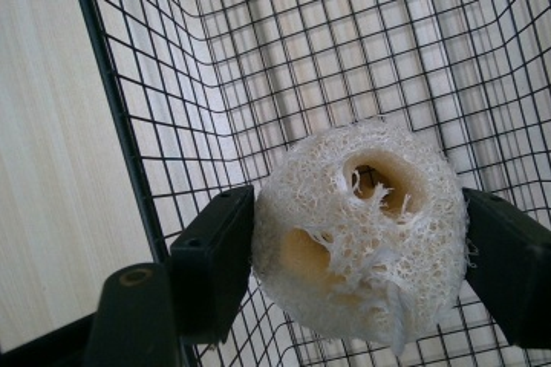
Identify the direction, left or right, in which the basket near (508, 78) must move to be horizontally centred in the picture. Return JSON.
Answer: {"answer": "left"}
Does the pale loofah sponge stay within the width that fits between gripper fingers opened to 10 centimeters? Return JSON.
Answer: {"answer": true}
Which horizontal direction does the basket near (508, 78) take toward the pale loofah sponge in this image, right or left? Return JSON.
Answer: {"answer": "left"}
In comparison to the basket near (508, 78), how is the pale loofah sponge placed relative to the camera: closer or farther? Return JSON.
Answer: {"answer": "closer"}
If the pale loofah sponge were slid to the basket near (508, 78), which way would it move in the image, down or up? Return JSON.
Answer: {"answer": "up"}
